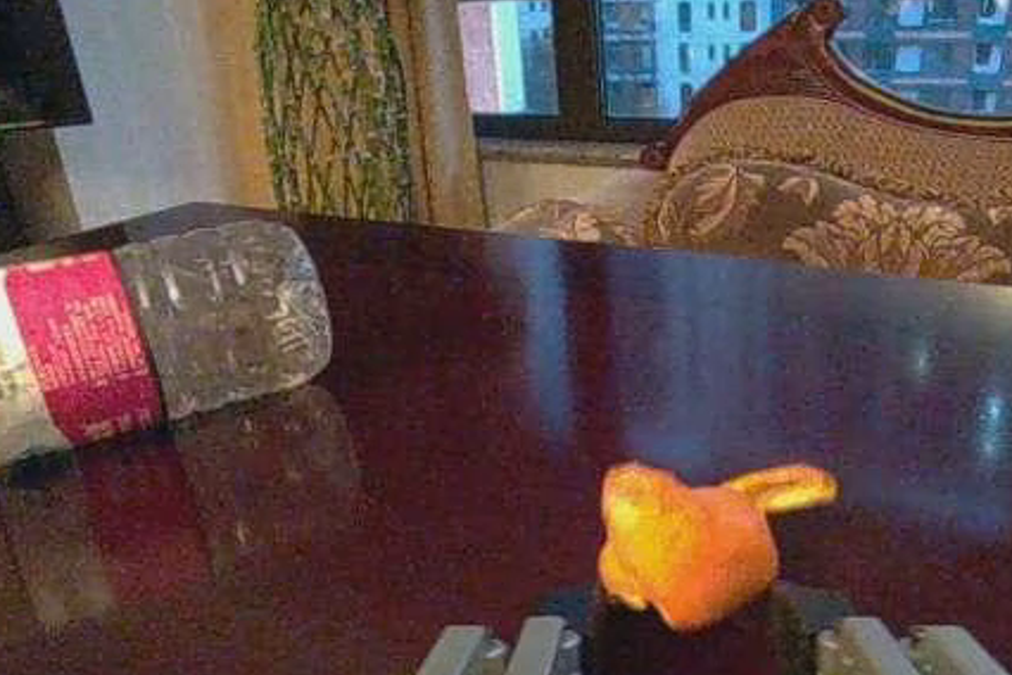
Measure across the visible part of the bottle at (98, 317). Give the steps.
Physical span ≈ 5.7 cm
Edge pixels: (86, 255), (122, 430)
Span in pixels = sqrt((122 - 86)^2 + (430 - 255)^2) = 179 px
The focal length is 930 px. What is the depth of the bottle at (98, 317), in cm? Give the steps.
Depth = focal length * physical span / span in pixels = 930 * 5.7 / 179 = 29.6 cm
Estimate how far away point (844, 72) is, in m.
1.427
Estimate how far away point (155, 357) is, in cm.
30.0
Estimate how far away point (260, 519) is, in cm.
26.4
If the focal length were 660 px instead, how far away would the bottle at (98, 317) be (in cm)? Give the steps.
Depth = focal length * physical span / span in pixels = 660 * 5.7 / 179 = 21.0 cm
